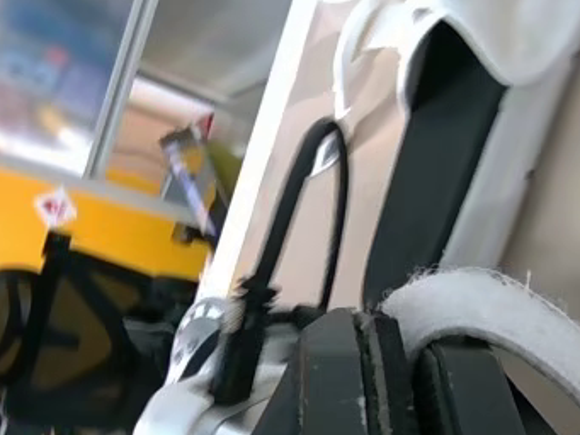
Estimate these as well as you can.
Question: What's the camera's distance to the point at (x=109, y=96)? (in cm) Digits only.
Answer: 121.4

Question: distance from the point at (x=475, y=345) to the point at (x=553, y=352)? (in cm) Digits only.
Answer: 1.2

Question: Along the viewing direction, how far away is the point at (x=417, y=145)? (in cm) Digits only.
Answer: 32.1

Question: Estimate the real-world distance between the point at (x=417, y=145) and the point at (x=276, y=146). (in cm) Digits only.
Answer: 39.9

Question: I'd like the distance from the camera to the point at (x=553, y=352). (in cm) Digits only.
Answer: 7.9

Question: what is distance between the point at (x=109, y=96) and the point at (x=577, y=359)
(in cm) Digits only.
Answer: 121.0

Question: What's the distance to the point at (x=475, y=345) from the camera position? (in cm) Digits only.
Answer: 7.4

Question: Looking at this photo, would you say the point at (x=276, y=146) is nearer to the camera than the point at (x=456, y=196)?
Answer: Nope

